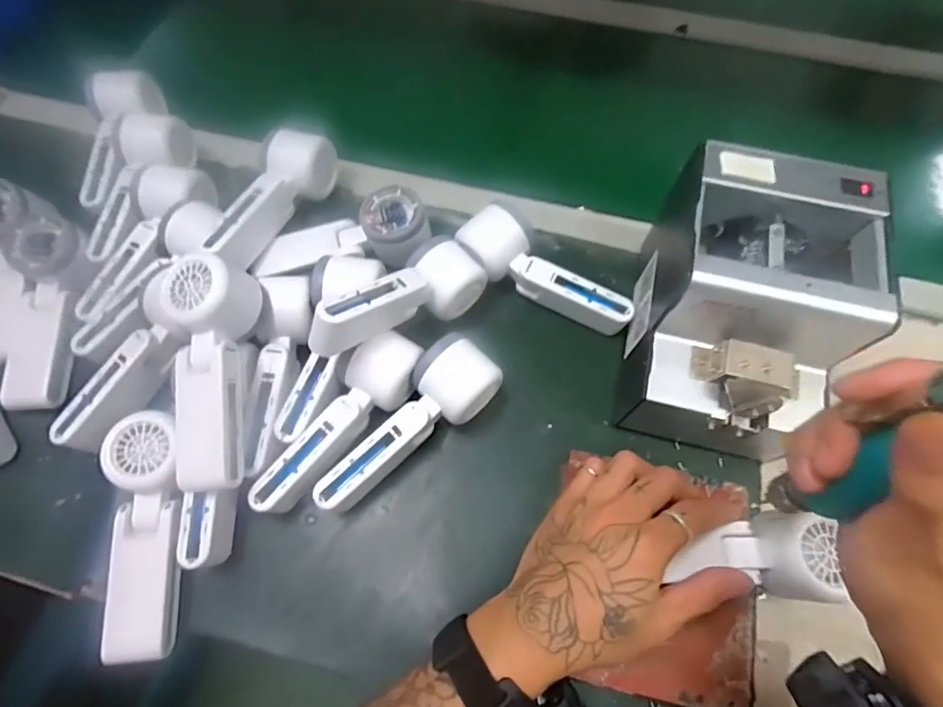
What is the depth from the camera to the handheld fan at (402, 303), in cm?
39.8
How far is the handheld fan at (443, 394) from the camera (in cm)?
39.2
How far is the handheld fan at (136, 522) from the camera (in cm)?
35.5
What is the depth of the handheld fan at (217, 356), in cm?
36.4
